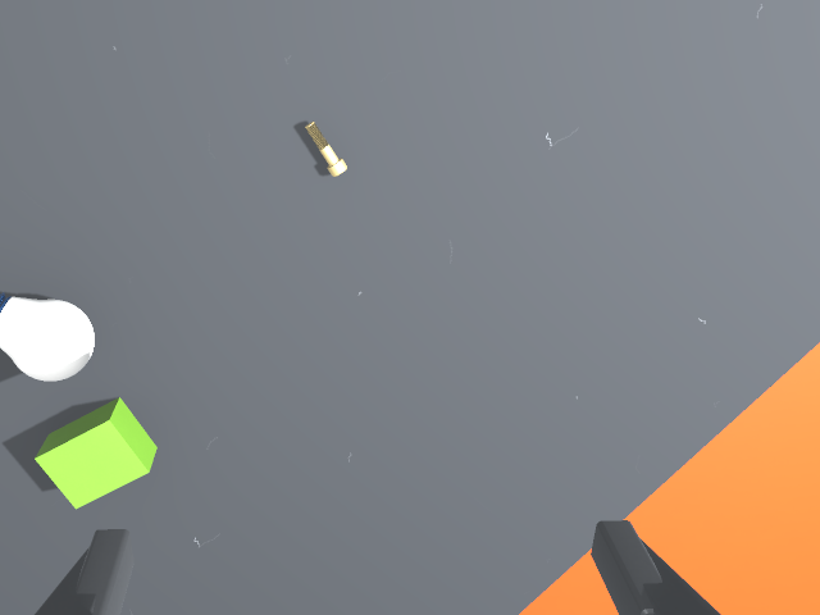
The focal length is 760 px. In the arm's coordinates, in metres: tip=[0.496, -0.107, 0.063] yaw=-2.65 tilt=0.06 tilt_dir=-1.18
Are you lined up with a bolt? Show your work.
Bolt: pixel (327, 150)
Going straight down, the gripper lands at: (333, 283)
Offset right in the image ≈ -0.002 m
Offset up in the image ≈ 0.051 m
Image right, in the arm's axes = (cos(yaw), sin(yaw)) = (cos(-2.65), sin(-2.65)) = (-0.882, -0.472)
Image up, in the arm's axes = (-sin(yaw), cos(yaw)) = (0.472, -0.882)
Move = offset right × image right + offset up × image up = -0.002 × (-0.882, -0.472) + 0.051 × (0.472, -0.882) = (0.026, -0.044) m
Goal = tip + move = (0.496, -0.107) + (0.026, -0.044) = (0.522, -0.151) m
Distance to move = √(0.026² + (-0.044)²) = 0.051 m
Lined up (within 0.02 m)? 0.051 ≥ 0.02, so no
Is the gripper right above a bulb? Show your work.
Bulb: pixel (27, 329)
Going straight down, the gripper lands at: (333, 283)
Offset right in the image ≈ -0.107 m
Offset up in the image ≈ -0.005 m
Image right, in the arm's axes = (cos(yaw), sin(yaw)) = (cos(-2.65), sin(-2.65)) = (-0.882, -0.472)
Image up, in the arm's axes = (-sin(yaw), cos(yaw)) = (0.472, -0.882)
Move = offset right × image right + offset up × image up = -0.107 × (-0.882, -0.472) + (-0.005) × (0.472, -0.882) = (0.092, 0.055) m
Goal = tip + move = (0.496, -0.107) + (0.092, 0.055) = (0.588, -0.052) m
Distance to move = √(0.092² + 0.055²) = 0.107 m
Lined up (within 0.02 m)? 0.107 ≥ 0.02, so no
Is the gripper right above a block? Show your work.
Block: pixel (96, 454)
Going straight down, the gripper lands at: (333, 283)
Offset right in the image ≈ -0.092 m
Offset up in the image ≈ -0.062 m
Image right, in the arm's axes = (cos(yaw), sin(yaw)) = (cos(-2.65), sin(-2.65)) = (-0.882, -0.472)
Image up, in the arm's axes = (-sin(yaw), cos(yaw)) = (0.472, -0.882)
Move = offset right × image right + offset up × image up = -0.092 × (-0.882, -0.472) + (-0.062) × (0.472, -0.882) = (0.052, 0.098) m
Goal = tip + move = (0.496, -0.107) + (0.052, 0.098) = (0.548, -0.009) m
Distance to move = √(0.052² + 0.098²) = 0.111 m
Lined up (within 0.02 m)? 0.111 ≥ 0.02, so no
